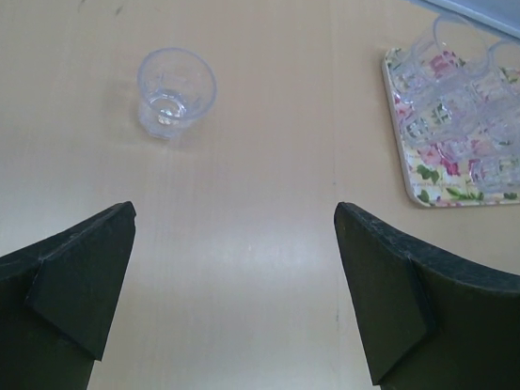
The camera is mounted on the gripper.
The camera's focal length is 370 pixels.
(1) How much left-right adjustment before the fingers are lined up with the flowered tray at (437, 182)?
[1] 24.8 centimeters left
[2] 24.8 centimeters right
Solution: 2
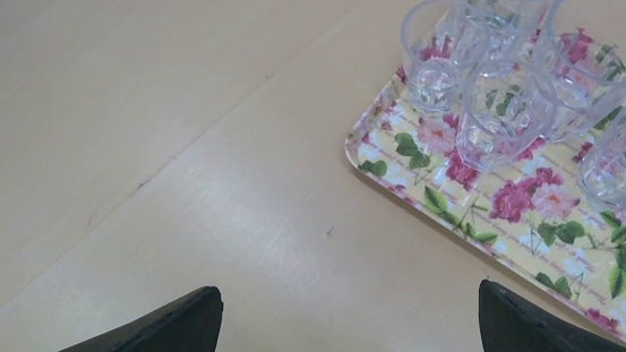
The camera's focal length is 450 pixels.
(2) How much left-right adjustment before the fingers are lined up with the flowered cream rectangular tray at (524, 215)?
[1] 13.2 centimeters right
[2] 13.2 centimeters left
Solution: 1
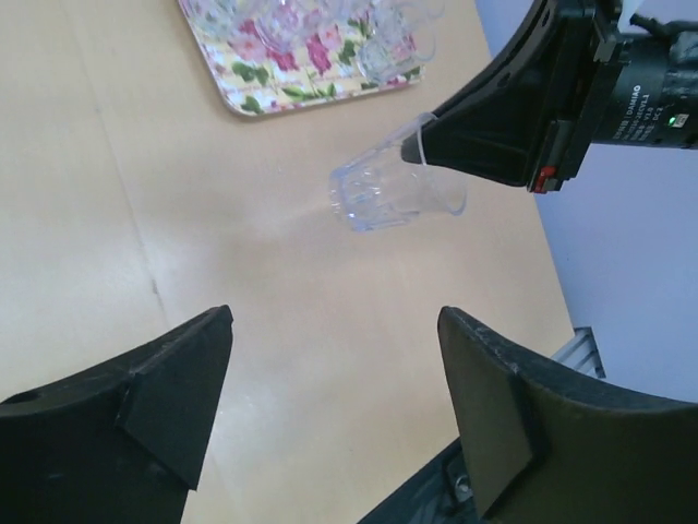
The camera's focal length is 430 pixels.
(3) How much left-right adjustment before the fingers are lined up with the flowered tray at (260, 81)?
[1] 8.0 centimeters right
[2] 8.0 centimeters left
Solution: 2
